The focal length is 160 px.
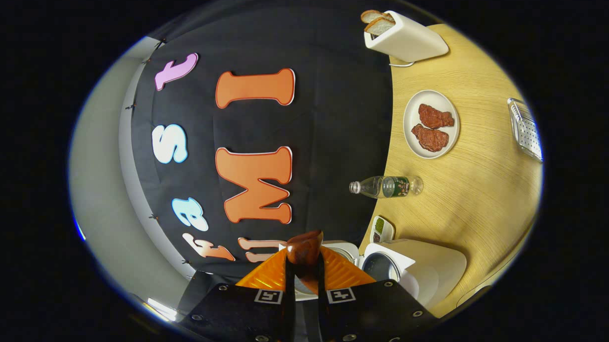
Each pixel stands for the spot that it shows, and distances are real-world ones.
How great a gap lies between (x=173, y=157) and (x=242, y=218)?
0.444m

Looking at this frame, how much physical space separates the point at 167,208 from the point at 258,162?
65.9cm

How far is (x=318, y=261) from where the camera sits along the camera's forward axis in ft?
0.322

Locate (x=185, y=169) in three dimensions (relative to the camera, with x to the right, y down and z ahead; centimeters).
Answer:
(-50.8, -1.0, 55.2)

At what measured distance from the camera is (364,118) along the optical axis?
0.519m

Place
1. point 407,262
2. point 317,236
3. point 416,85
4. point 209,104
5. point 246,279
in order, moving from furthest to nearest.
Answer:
1. point 209,104
2. point 416,85
3. point 407,262
4. point 317,236
5. point 246,279

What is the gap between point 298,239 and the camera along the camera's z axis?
103 millimetres

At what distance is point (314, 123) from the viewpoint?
52.3 cm

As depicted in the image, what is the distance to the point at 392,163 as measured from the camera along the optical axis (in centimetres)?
52.8

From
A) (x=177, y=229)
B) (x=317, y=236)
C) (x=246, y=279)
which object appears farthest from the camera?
(x=177, y=229)

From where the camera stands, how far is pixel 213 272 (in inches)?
32.41

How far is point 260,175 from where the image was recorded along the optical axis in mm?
570

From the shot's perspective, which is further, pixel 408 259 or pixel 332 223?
pixel 332 223

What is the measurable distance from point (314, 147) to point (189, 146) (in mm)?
495

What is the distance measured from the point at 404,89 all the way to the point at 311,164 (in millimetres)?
451

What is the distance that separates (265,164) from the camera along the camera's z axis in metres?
0.558

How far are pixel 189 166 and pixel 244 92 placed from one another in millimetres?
404

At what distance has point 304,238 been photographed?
0.102m

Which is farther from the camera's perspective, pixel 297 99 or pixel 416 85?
pixel 297 99

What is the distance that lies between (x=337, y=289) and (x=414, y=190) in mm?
398

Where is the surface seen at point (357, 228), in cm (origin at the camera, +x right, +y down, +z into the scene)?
(25.9, 31.7, 70.1)

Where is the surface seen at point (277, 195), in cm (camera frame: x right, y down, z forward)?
(-10.3, 10.5, 60.3)
